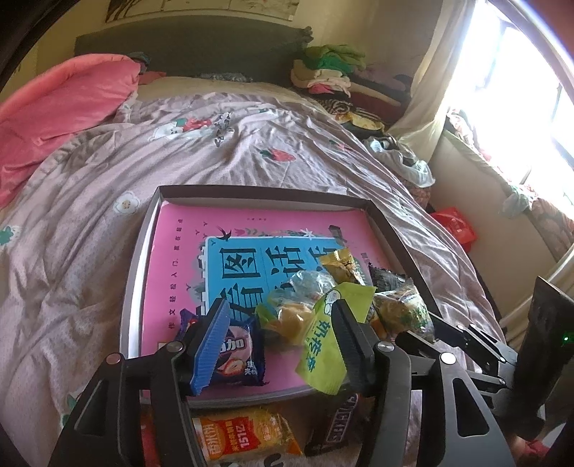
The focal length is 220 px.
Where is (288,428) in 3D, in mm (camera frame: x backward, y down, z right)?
(-118, 128, 4)

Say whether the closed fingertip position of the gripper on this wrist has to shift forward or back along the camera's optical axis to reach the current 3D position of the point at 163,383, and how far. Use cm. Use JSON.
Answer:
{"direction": "back", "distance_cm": 7.8}

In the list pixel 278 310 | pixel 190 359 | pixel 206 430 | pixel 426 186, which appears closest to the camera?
pixel 190 359

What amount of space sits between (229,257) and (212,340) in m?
0.147

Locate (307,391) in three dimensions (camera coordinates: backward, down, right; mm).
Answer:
(-126, 98, 17)

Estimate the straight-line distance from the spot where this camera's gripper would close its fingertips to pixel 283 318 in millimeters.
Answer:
33

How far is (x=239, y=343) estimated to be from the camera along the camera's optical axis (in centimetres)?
14.4

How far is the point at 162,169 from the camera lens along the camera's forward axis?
0.286 meters

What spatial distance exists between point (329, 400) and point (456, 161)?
183.2cm

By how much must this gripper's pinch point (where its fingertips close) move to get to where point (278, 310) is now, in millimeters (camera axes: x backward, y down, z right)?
(-32, 14, -3)

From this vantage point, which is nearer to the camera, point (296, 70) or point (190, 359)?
point (190, 359)

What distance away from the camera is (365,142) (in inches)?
52.81

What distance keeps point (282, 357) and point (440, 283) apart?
0.924 feet

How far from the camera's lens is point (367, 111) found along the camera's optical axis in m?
1.383

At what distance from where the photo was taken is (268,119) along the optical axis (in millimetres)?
589

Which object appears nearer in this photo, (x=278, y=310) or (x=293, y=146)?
(x=278, y=310)

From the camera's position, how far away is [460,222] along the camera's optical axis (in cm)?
112.7

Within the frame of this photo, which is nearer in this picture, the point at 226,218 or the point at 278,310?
the point at 278,310

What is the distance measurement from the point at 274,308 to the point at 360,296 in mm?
68

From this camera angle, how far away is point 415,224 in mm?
364

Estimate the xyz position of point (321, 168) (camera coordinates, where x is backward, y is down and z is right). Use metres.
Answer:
(-0.450, -0.165, 0.082)

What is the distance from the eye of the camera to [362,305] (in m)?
0.133

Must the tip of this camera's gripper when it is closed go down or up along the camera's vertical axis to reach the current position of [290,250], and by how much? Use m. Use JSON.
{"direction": "up", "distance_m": 0.030}

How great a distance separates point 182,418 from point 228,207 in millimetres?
252

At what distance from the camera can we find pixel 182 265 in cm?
20.2

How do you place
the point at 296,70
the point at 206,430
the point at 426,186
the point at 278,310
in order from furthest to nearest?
1. the point at 296,70
2. the point at 426,186
3. the point at 278,310
4. the point at 206,430

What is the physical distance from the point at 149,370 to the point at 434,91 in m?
1.935
